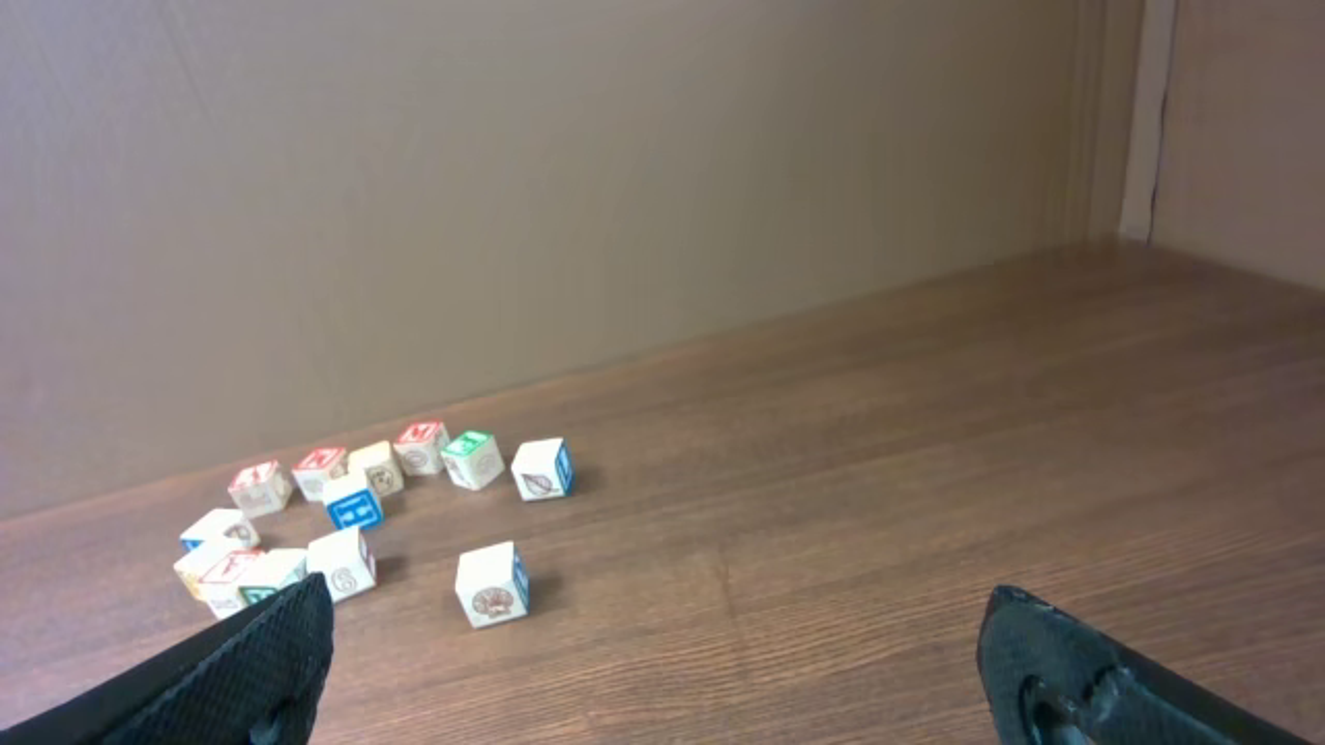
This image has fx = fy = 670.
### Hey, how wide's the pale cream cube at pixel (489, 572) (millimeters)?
36 mm, roughly.

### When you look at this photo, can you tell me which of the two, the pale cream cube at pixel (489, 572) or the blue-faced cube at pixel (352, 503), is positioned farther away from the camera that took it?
Farther: the blue-faced cube

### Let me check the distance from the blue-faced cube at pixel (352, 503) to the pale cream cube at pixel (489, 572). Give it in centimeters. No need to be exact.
Approximately 16 cm.

